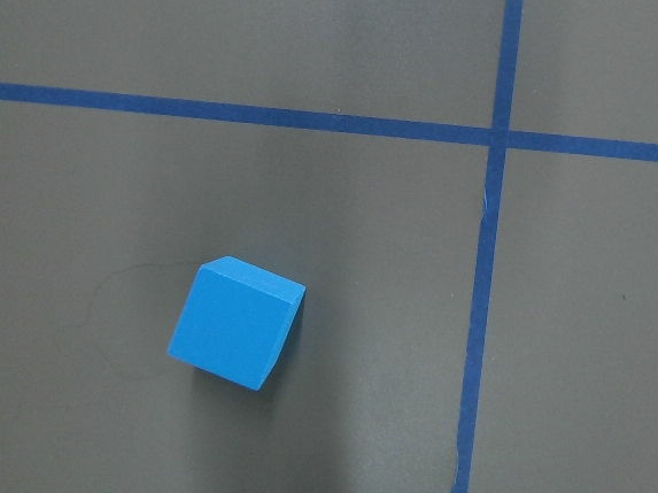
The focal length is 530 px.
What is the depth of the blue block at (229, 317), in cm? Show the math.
True size ≈ 5.2 cm
Endpoints: (187, 301), (284, 339)
Size in the image = √((284 - 187)² + (339 - 301)²) = 104 px
Depth = focal length × true size / size in the image = 530 × 5.2 / 104 = 26.5 cm
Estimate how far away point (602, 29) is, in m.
0.307
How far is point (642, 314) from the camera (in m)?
0.313
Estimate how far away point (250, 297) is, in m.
0.265
